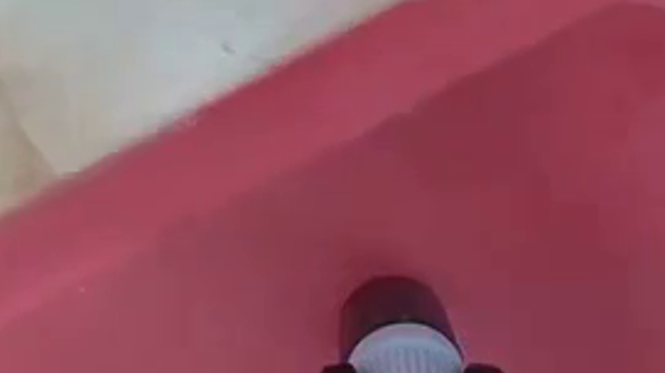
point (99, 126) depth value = 5.6 inches
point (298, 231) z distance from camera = 5.6 inches
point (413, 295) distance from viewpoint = 5.2 inches
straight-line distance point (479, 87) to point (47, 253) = 3.2 inches
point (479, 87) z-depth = 5.5 inches
